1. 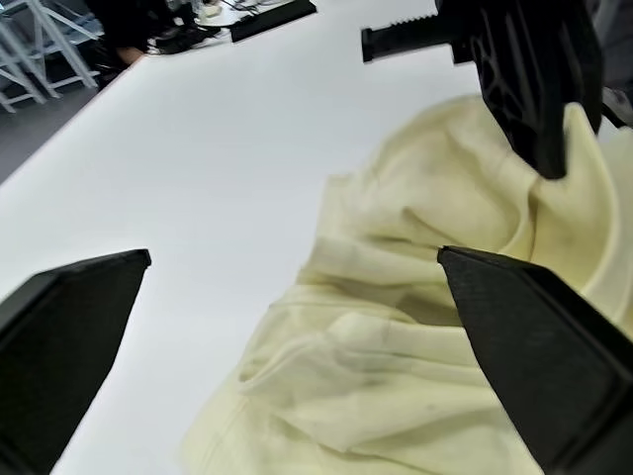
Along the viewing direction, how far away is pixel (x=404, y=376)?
Approximately 13.5 cm.

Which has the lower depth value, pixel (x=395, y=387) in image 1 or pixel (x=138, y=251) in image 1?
Pixel (x=138, y=251) in image 1.

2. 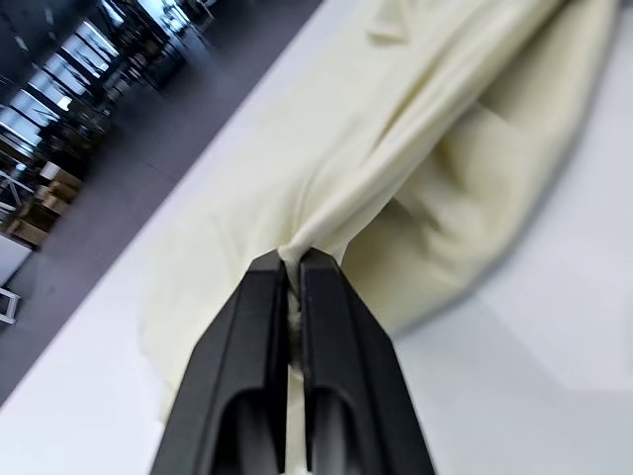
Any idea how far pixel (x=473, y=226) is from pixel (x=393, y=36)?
Approximately 21.1 cm.

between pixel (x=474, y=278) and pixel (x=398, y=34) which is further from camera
Pixel (x=398, y=34).

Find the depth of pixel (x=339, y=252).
Approximately 10.4 cm.

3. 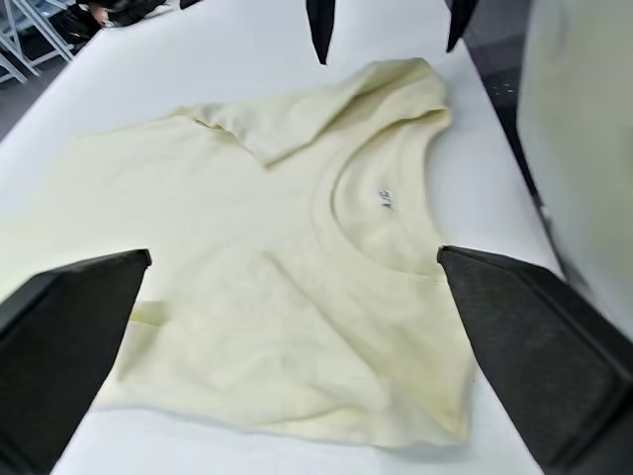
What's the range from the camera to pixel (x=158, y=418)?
Approximately 17.7 cm.

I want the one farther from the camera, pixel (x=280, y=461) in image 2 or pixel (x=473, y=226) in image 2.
Pixel (x=473, y=226) in image 2.

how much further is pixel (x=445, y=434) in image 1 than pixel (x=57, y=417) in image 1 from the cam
Approximately 6.6 cm.

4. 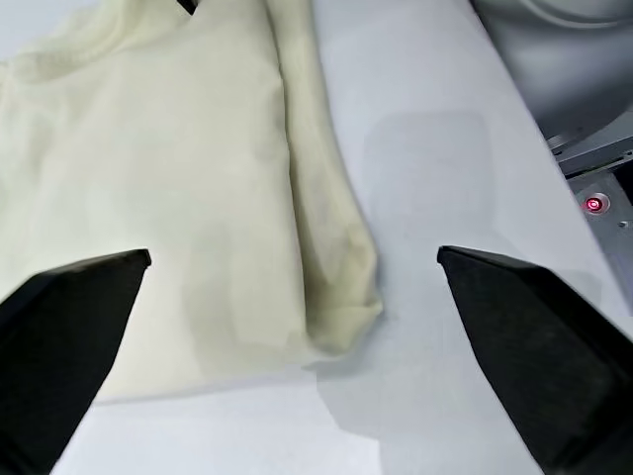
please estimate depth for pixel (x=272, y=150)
Approximately 13.9 cm.

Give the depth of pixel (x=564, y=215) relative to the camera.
Approximately 10.6 cm.

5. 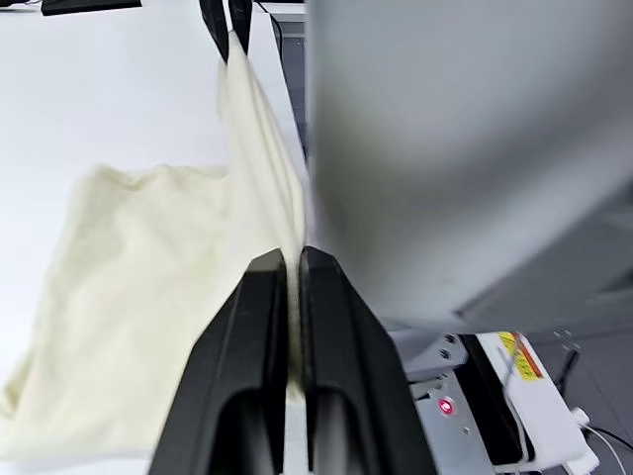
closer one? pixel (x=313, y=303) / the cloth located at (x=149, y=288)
Pixel (x=313, y=303).

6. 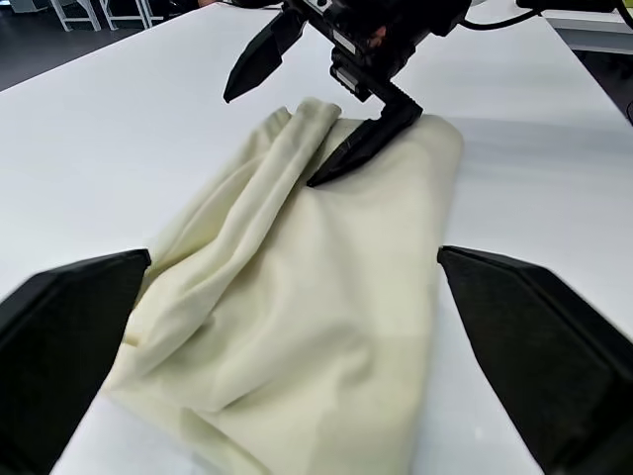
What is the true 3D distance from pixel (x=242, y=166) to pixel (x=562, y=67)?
Approximately 41.9 cm.

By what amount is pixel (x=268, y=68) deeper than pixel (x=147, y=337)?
Approximately 11.9 cm.

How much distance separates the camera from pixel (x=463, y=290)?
Approximately 8.5 cm.

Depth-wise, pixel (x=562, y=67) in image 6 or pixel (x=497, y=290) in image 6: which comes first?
Pixel (x=497, y=290) in image 6.

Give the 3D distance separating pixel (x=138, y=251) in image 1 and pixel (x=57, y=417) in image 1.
Approximately 4.8 cm.

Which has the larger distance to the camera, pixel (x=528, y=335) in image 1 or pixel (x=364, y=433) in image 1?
Pixel (x=364, y=433) in image 1.

